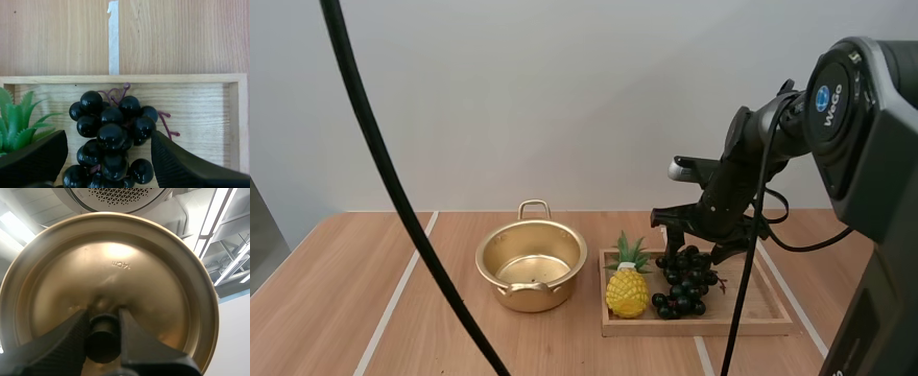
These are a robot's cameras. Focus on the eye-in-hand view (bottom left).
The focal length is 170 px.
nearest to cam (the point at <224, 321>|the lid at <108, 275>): the lid at <108, 275>
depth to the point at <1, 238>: 1618 mm
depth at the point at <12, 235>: 1597 mm
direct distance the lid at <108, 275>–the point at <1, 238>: 1962 mm
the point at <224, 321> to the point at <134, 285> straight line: 444 mm
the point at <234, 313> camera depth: 473 mm
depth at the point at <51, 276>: 139 mm
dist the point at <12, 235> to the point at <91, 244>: 1863 mm
